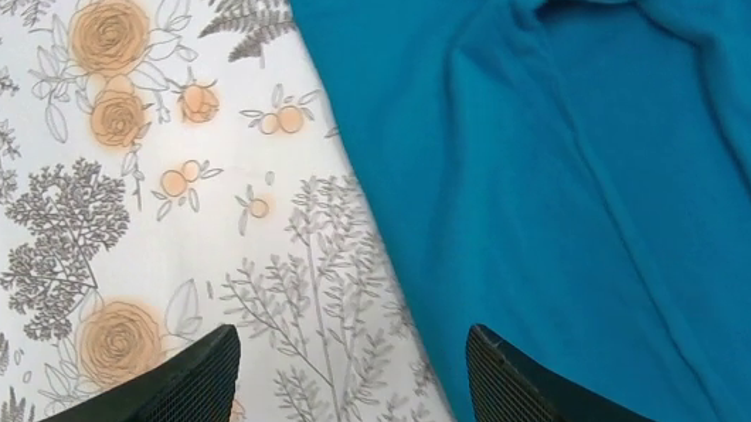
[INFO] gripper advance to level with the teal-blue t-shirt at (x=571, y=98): 125 mm
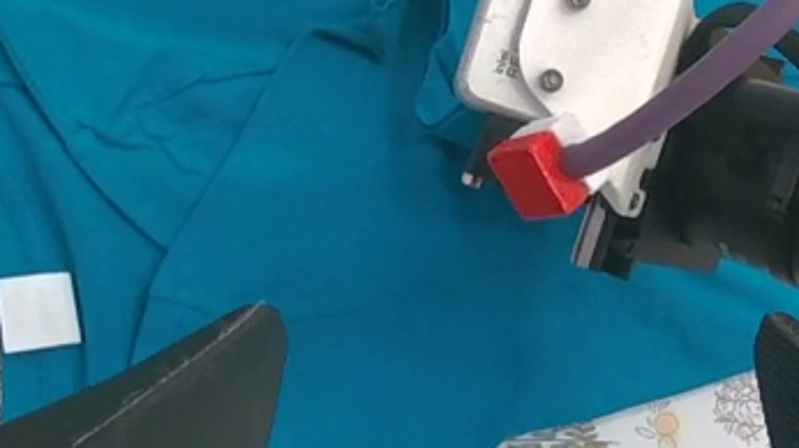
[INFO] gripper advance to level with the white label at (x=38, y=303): 93 mm
